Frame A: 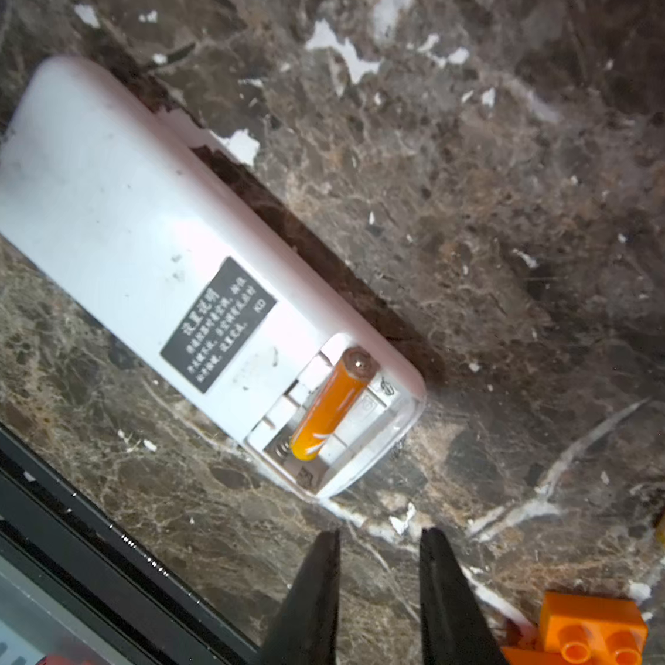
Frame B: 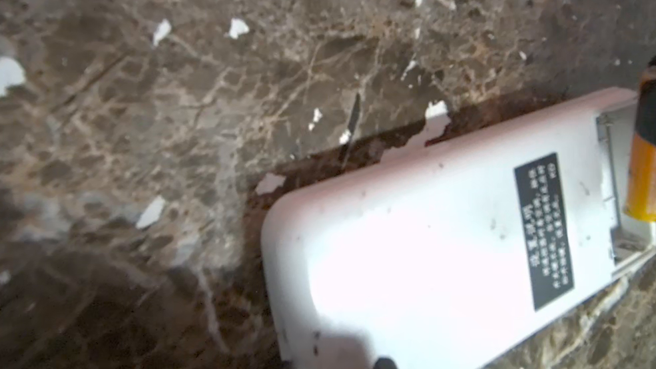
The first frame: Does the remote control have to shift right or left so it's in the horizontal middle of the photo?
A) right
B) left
A)
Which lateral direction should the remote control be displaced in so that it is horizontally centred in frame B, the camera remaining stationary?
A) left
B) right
A)
